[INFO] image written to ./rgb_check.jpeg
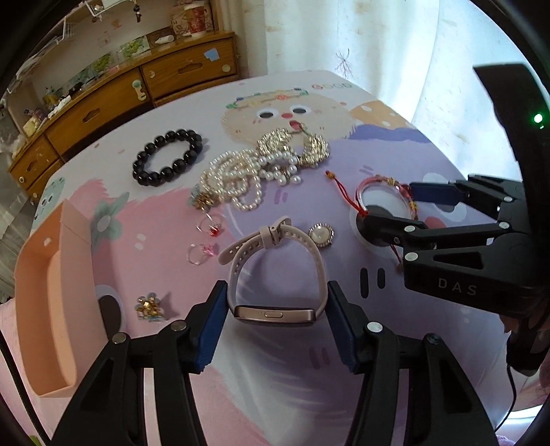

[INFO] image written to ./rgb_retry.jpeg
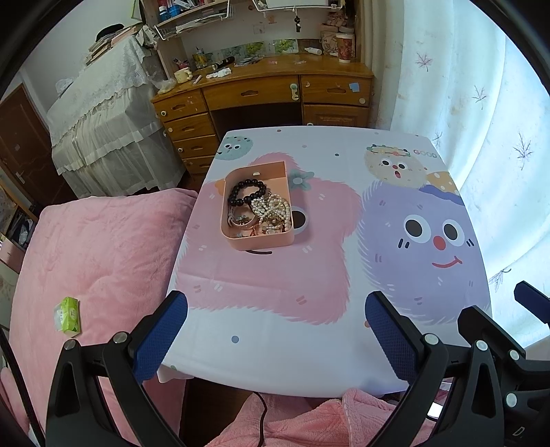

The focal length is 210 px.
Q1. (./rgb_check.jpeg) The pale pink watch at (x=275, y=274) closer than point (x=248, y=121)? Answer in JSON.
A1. {"value": true}

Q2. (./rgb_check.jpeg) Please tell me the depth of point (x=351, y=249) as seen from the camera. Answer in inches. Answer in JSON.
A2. {"value_in": 6.0}

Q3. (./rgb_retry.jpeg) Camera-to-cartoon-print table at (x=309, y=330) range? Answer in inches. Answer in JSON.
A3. {"value_in": 11.9}

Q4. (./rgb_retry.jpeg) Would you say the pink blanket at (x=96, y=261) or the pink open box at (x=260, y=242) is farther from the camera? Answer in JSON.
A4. {"value": "pink blanket"}

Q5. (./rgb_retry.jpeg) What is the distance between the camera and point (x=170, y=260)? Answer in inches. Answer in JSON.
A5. {"value_in": 24.5}

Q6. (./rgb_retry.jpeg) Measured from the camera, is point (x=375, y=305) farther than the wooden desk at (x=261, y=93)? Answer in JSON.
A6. {"value": false}

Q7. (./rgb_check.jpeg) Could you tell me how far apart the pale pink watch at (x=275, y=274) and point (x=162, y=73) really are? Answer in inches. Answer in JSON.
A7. {"value_in": 31.1}

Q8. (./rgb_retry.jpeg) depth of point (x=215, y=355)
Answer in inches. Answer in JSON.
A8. {"value_in": 11.8}

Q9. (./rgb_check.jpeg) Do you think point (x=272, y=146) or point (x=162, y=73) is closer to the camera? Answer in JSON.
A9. {"value": "point (x=272, y=146)"}

